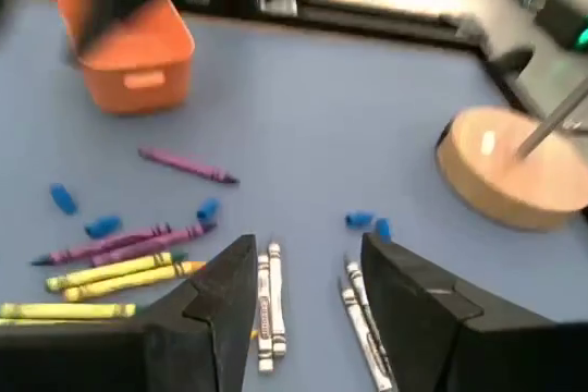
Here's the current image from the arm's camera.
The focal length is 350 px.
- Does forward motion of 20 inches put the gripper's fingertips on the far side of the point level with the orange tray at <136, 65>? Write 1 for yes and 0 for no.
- 1
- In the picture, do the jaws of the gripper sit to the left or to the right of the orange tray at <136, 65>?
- right
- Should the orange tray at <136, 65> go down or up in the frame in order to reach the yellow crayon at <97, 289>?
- down
